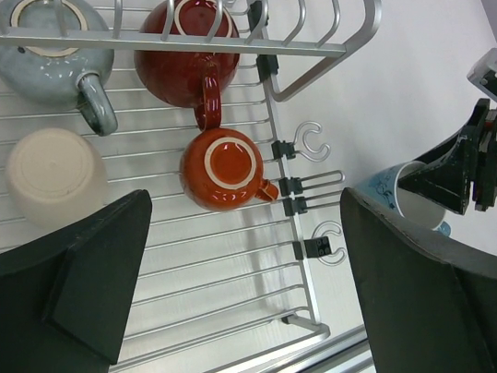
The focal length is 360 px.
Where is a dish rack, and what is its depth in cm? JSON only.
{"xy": [225, 278], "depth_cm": 41.0}
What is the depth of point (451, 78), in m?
0.636
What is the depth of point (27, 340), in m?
0.068
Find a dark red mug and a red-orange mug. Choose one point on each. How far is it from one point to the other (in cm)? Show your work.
Dark red mug: at (188, 79), depth ≈ 34.4 cm
Red-orange mug: at (221, 165), depth ≈ 33.0 cm
Offset across the image ≈ 8.8 cm
Depth offset = 34.4 - 33.0 = 1.4 cm
Total distance = sqrt(offset across the image^2 + depth offset^2) = sqrt(8.8^2 + 1.4^2) = 8.9 cm
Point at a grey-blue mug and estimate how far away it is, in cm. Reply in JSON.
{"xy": [57, 78], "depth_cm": 27.8}
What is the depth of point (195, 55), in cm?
33.0
